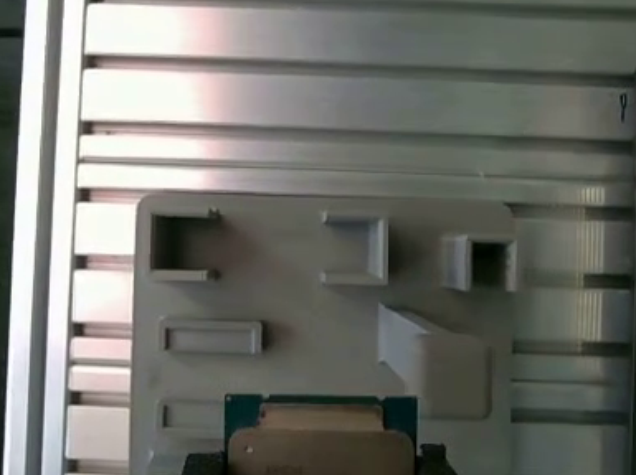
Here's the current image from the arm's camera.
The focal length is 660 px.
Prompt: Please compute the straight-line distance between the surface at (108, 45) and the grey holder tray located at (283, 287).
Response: It comes to 0.178 m.

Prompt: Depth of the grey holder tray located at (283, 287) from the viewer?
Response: Looks like 0.377 m.

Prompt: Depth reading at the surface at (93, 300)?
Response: 0.380 m or so.

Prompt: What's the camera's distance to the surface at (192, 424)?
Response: That's 0.364 m.

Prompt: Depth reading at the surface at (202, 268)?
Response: 0.375 m from the camera.

